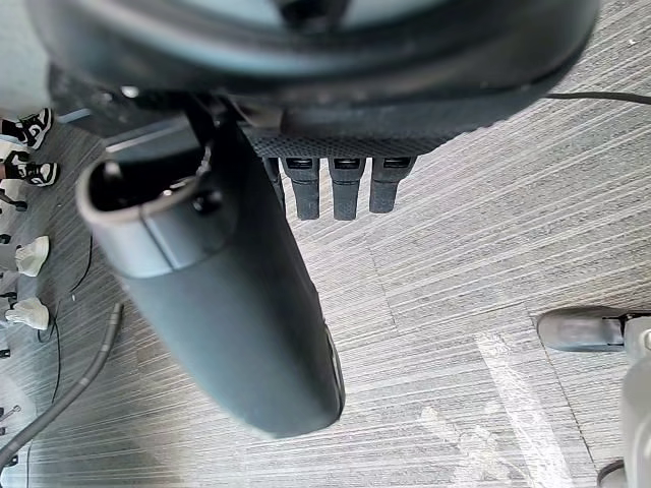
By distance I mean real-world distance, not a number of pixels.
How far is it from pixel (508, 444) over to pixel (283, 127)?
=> 684 mm
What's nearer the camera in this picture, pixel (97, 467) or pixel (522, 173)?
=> Pixel (522, 173)
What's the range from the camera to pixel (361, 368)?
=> 695 mm
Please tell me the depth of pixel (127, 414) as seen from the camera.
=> 1142 mm
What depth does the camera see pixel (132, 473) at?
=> 1099 mm
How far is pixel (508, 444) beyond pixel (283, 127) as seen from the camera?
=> 473 mm
